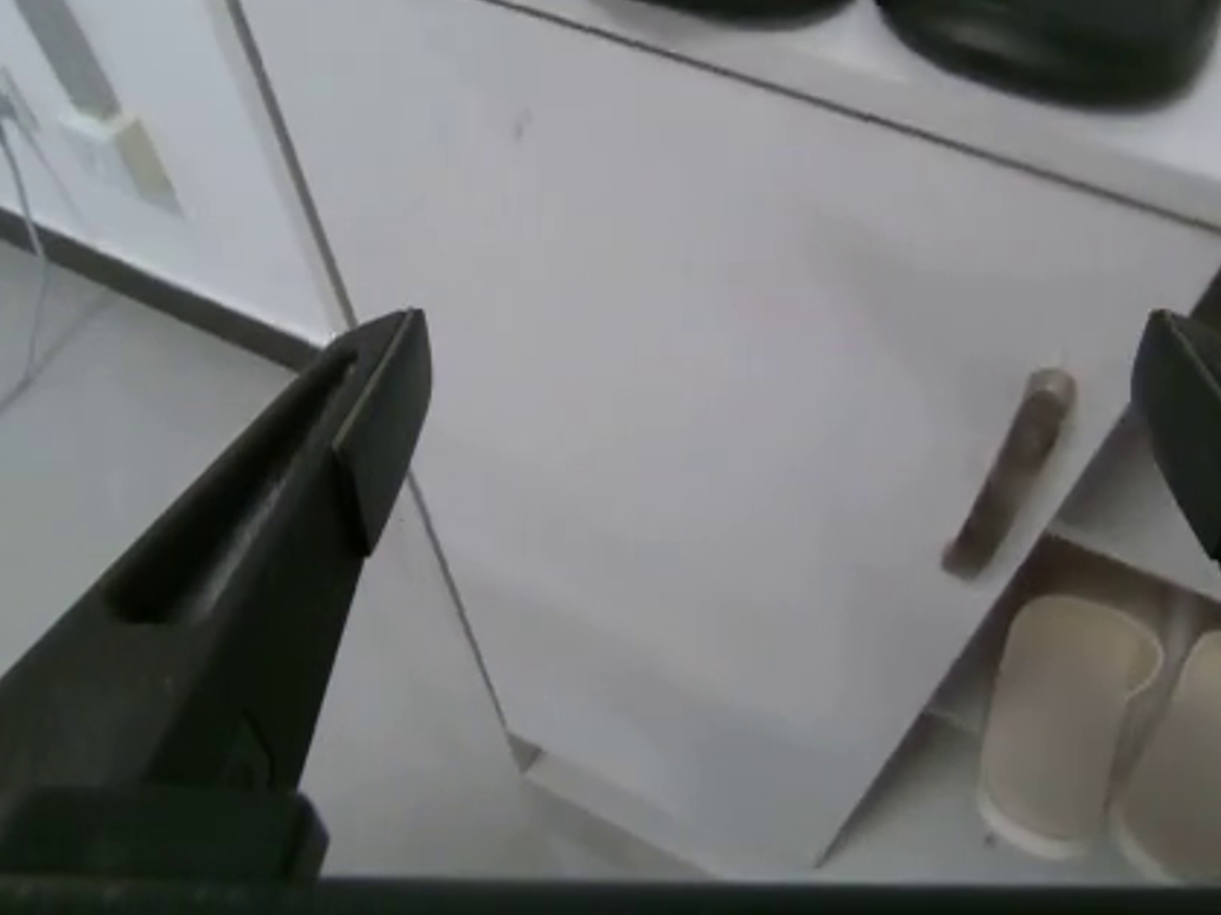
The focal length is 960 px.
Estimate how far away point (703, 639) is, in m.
0.461
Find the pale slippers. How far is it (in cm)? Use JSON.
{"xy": [1076, 724], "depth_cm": 53.9}
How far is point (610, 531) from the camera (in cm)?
41.9
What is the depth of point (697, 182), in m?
0.251
